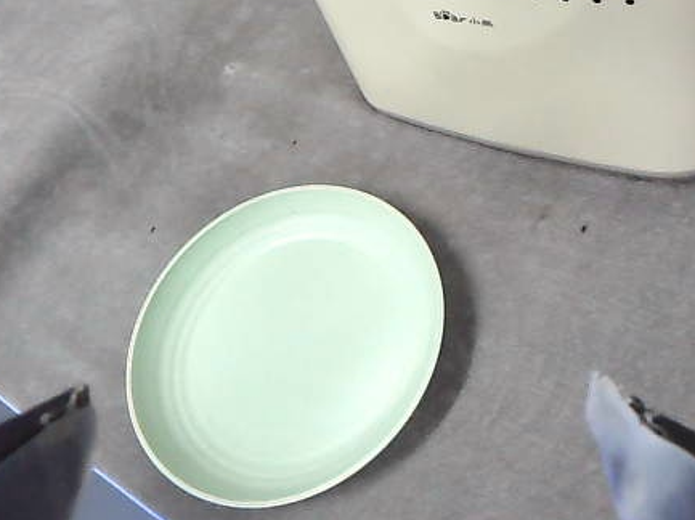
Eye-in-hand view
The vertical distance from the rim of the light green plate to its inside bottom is 2.2 cm.
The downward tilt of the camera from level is 54 deg.
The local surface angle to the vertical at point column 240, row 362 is 89 deg.
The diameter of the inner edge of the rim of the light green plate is 18.9 cm.
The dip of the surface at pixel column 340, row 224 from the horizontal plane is 34 deg.
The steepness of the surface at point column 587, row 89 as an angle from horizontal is 89 deg.
